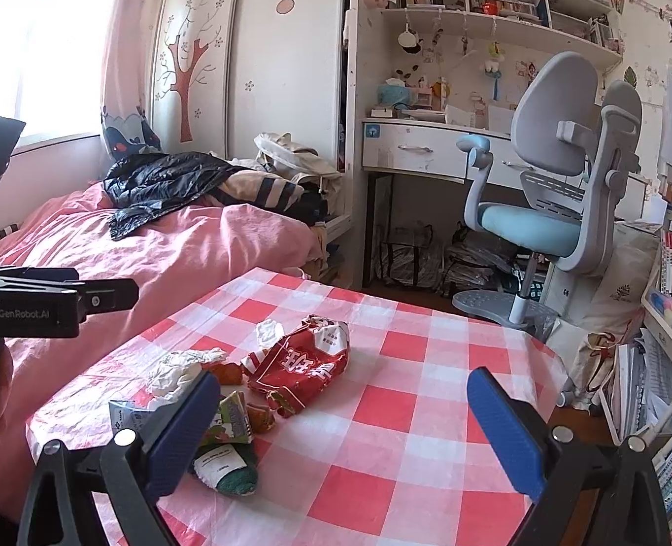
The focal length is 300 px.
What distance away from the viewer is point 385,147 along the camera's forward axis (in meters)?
1.10

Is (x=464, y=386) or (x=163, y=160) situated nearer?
(x=464, y=386)

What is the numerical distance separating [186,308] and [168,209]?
383 millimetres

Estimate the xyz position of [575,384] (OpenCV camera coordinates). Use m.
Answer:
(0.760, 0.344, 0.692)

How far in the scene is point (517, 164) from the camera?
3.025 ft

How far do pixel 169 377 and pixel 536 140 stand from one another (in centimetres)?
76.5

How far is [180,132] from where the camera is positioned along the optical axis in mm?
1361

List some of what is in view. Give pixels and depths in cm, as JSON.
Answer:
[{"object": "wrapper", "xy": [225, 465], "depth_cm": 18.1}, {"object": "red bag", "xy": [307, 366], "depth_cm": 31.5}]

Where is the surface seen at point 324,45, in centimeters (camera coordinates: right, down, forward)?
(-5.1, -93.3, 98.3)

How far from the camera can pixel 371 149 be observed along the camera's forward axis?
1.12m

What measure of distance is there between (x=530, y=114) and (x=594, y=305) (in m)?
0.56

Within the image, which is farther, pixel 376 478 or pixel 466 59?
pixel 466 59

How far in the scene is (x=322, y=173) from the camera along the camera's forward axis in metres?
1.04

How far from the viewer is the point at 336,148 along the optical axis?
1136 millimetres

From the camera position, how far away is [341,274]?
4.306 feet

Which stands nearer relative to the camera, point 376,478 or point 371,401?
point 376,478

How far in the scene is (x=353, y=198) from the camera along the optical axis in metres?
1.16

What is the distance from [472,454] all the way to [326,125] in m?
1.19
